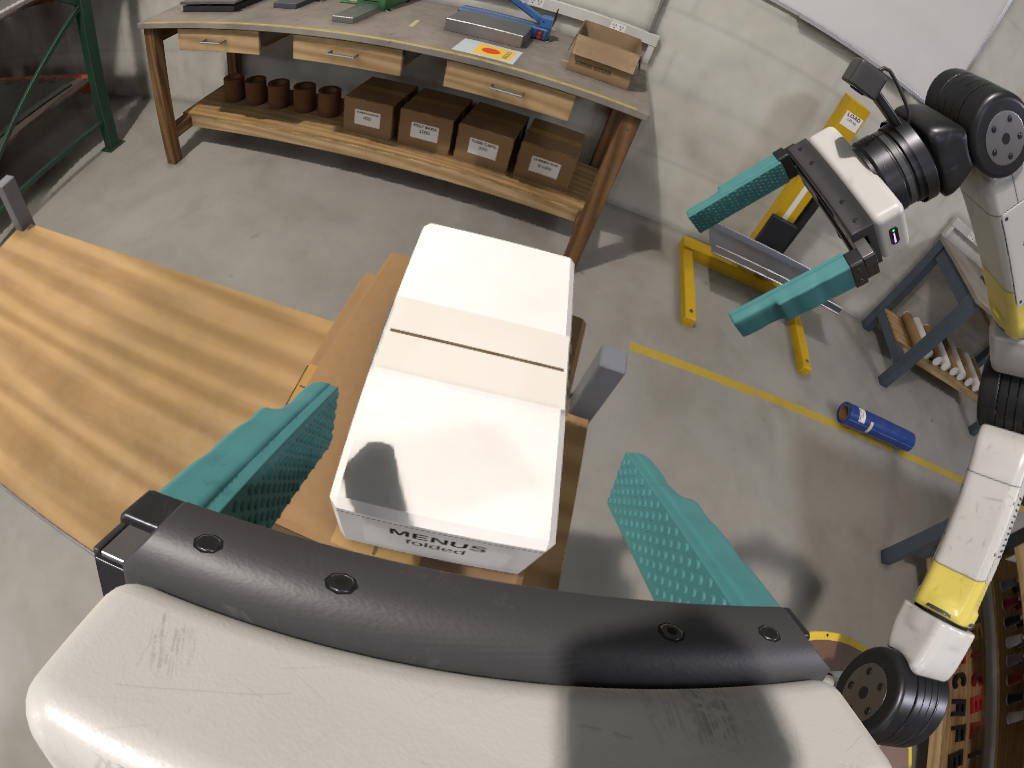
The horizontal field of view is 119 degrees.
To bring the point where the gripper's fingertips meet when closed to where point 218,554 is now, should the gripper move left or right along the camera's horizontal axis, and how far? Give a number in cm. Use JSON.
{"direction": "left", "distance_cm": 2.9}

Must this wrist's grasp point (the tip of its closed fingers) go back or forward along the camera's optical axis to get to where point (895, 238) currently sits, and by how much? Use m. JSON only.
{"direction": "forward", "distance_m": 0.080}

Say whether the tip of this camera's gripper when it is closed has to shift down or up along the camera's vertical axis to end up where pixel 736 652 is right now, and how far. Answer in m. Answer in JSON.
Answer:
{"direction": "down", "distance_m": 0.018}

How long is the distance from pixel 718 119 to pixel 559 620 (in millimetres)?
2687

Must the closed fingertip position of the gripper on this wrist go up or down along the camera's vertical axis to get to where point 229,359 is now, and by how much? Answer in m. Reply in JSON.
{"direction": "up", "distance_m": 0.058}

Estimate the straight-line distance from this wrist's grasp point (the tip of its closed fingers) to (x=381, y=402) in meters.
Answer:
0.064

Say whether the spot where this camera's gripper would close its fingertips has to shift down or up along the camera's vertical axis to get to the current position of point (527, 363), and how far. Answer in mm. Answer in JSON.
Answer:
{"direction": "up", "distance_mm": 35}

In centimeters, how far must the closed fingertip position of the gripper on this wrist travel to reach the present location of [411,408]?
5.5

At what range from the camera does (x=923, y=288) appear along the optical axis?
2443mm

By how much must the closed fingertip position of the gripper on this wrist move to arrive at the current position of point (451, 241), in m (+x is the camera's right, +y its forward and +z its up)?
(-0.024, 0.108, 0.112)

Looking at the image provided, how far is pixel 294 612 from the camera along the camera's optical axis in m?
0.053

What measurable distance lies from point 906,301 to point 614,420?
2.488m

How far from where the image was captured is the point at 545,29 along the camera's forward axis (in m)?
1.752

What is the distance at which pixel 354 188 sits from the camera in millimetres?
2287

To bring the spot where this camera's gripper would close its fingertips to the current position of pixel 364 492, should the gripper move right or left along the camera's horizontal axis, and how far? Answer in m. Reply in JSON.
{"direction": "left", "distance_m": 0.049}

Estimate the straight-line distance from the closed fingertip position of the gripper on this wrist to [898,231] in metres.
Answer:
0.321

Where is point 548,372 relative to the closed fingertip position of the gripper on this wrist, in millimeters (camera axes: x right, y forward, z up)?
(31, 70, 31)

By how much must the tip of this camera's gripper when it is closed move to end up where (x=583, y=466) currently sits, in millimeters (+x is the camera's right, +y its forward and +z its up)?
(268, 1549, -270)

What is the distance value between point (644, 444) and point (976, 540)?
58.79 inches

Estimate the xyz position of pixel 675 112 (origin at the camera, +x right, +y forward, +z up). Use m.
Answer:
(0.832, 2.158, 1.382)
